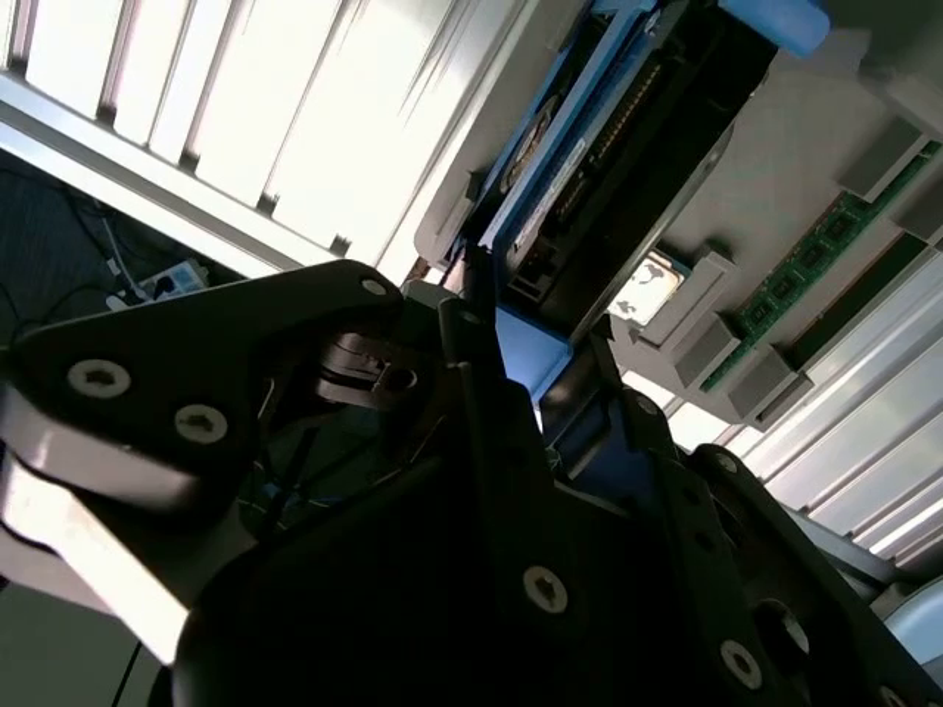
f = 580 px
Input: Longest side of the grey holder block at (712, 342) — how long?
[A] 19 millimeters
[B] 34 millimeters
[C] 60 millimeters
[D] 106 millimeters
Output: [B] 34 millimeters
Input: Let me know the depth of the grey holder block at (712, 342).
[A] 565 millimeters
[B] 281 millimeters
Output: [B] 281 millimeters
